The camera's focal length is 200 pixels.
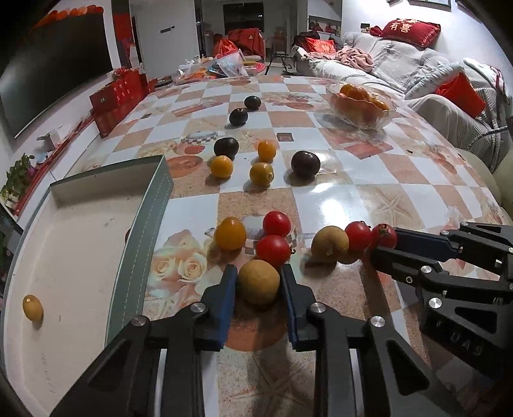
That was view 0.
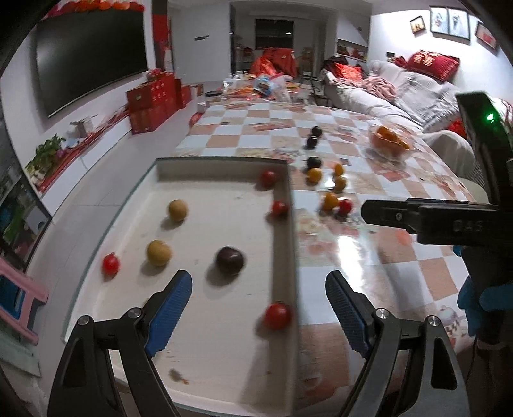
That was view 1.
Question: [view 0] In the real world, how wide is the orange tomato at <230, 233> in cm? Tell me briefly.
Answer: Looks like 2.2 cm.

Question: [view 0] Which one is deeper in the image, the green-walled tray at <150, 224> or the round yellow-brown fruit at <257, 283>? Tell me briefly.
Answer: Farther: the green-walled tray

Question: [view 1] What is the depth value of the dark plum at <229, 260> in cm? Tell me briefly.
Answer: Roughly 17.1 cm.

